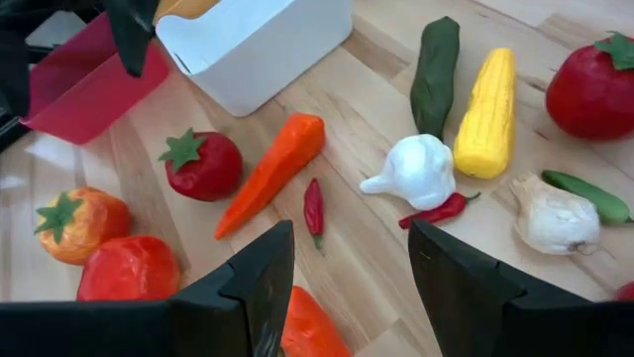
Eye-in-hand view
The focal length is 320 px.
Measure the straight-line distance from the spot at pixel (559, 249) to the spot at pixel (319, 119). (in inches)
I'd say 8 inches.
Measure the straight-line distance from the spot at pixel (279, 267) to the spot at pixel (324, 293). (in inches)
I'd say 7 inches.
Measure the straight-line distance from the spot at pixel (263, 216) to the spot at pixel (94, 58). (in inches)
I'd say 16 inches.
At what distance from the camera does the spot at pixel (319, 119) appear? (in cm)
The spot at pixel (319, 119) sits about 30 centimetres away.
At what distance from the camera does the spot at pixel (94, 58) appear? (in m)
Roughly 0.49 metres from the viewpoint.
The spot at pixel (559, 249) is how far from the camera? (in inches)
Approximately 8 inches.
